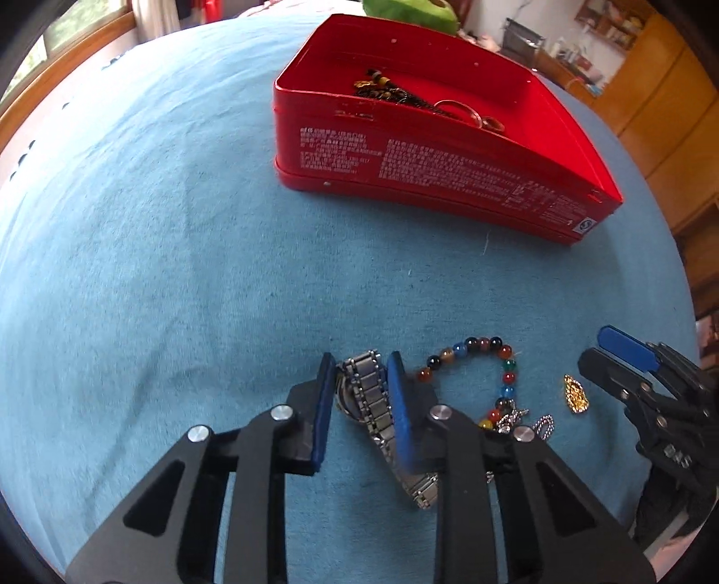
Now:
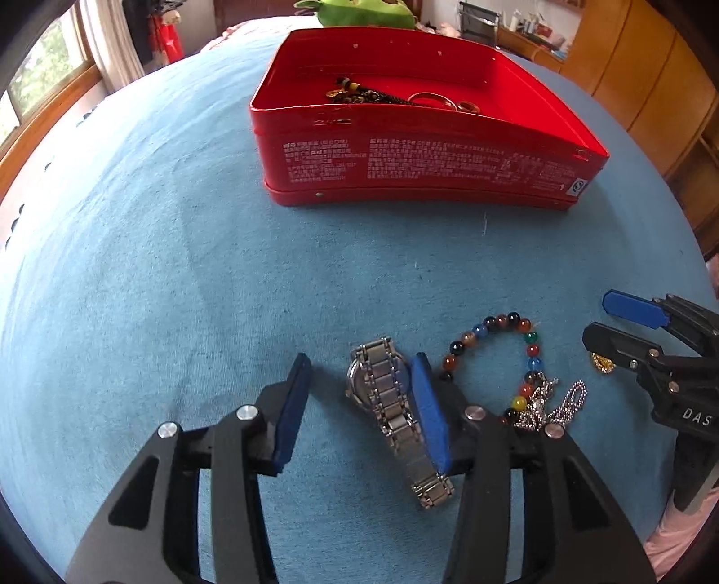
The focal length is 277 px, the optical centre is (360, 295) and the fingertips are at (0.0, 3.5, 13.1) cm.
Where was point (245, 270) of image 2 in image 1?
[239, 246]
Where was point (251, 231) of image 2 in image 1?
[253, 208]
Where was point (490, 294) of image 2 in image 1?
[477, 315]
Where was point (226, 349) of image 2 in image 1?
[207, 323]
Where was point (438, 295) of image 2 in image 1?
[426, 307]
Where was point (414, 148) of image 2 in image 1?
[431, 156]
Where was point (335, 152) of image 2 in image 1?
[350, 145]
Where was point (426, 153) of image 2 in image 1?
[442, 163]
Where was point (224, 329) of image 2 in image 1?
[208, 302]
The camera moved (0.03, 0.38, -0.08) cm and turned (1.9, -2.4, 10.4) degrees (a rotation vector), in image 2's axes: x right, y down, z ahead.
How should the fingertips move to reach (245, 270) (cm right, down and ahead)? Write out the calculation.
In image 1: (239, 246)
Lens distortion: small
With the camera's turn undone = (239, 246) rotated by (-1.9, 2.4, -10.4) degrees = (247, 277)
Disparity in y = 277 - 270 = 7 px, too small to triangulate
Depth ≈ 14.1 cm
Right of the camera ≈ -6.3 cm
Down from the camera ≈ -1.4 cm
Offset = (right, down, depth) - fingertips = (-6.3, -1.4, 14.1) - (0.0, 3.5, 13.1) = (-6.3, -4.9, 1.0) cm
Is that point where the fingertips would close? no
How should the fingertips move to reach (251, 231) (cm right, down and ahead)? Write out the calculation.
In image 1: (253, 208)
Lens distortion: small
With the camera's turn undone = (253, 208) rotated by (-1.9, 2.4, -10.4) degrees = (254, 238)
Disparity in y = 238 - 231 = 7 px, too small to triangulate
Depth ≈ 15.1 cm
Right of the camera ≈ -6.4 cm
Down from the camera ≈ -3.8 cm
Offset = (right, down, depth) - fingertips = (-6.4, -3.8, 15.1) - (0.0, 3.5, 13.1) = (-6.4, -7.3, 2.0) cm
Is that point where the fingertips would close? no
